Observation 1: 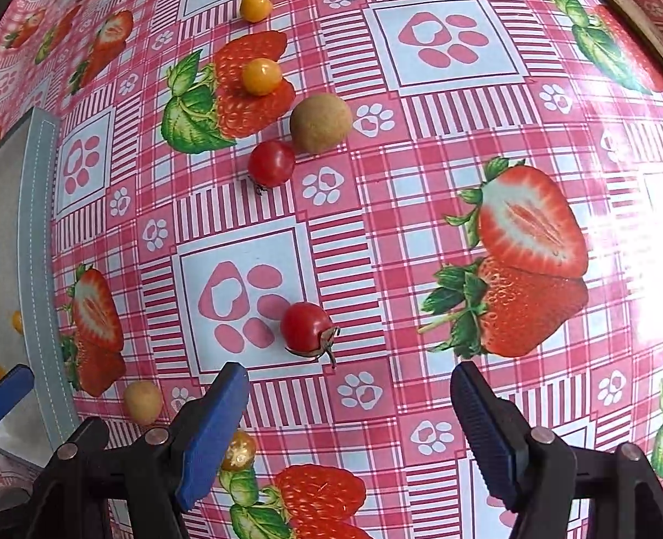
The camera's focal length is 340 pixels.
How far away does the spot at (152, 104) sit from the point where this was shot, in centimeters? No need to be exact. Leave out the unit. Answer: 18
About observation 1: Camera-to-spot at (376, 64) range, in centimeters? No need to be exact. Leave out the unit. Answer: 15
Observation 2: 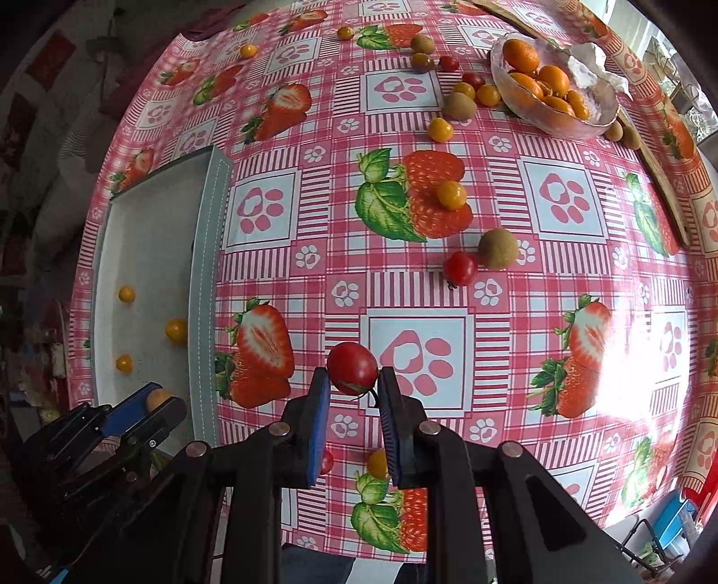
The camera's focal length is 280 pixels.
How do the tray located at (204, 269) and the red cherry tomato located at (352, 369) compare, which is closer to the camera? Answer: red cherry tomato
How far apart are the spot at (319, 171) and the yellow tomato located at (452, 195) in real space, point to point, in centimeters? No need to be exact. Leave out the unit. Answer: 11
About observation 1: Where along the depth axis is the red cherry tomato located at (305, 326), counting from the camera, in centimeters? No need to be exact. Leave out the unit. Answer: 13
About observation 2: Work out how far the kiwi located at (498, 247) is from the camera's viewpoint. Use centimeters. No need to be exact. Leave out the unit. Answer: 15
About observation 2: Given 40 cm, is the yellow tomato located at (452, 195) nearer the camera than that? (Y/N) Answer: Y
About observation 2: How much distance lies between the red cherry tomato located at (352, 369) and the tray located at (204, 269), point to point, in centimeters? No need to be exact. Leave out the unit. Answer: 16
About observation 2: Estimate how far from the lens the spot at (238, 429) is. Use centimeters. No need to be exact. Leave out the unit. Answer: 21
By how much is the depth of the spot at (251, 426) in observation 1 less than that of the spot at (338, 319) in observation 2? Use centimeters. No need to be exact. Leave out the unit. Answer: 4
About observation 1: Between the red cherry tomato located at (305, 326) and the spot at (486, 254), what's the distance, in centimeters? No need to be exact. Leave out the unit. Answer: 8
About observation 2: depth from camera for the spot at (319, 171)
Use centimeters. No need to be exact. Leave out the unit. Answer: 21
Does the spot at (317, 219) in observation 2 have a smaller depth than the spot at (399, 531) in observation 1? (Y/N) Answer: N
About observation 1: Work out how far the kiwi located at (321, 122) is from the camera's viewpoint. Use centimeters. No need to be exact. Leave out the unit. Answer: 13
